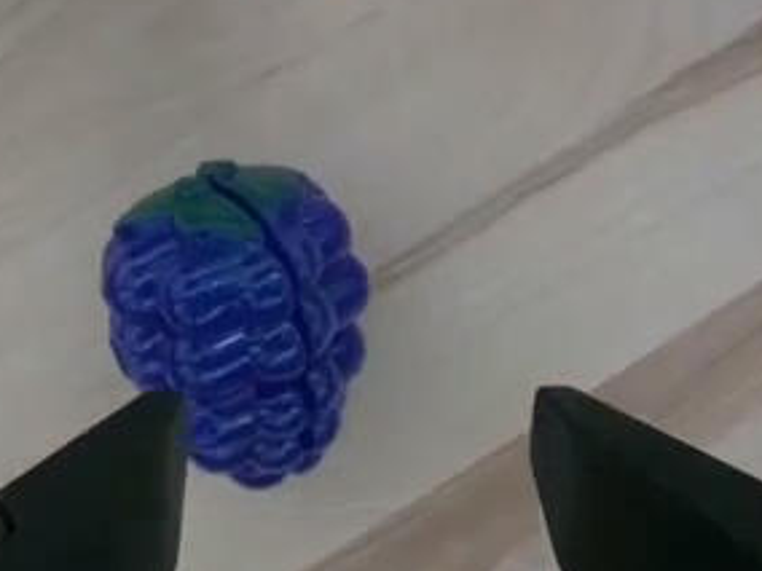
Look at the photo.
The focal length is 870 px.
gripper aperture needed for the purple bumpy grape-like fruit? 44 mm.
